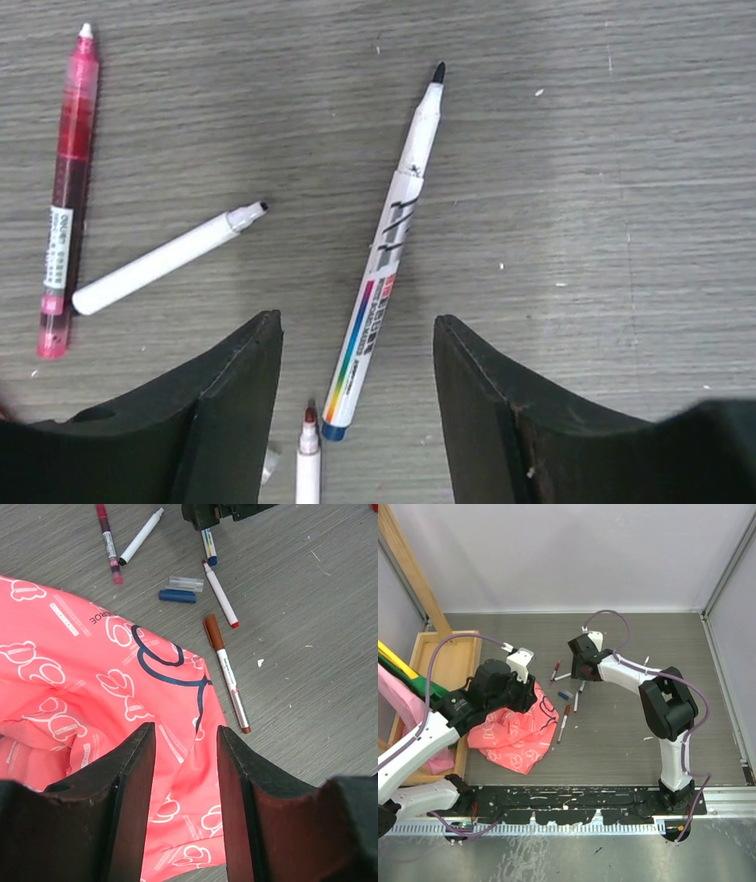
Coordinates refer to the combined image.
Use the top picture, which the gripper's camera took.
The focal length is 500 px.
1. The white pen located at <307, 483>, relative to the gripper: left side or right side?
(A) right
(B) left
(B)
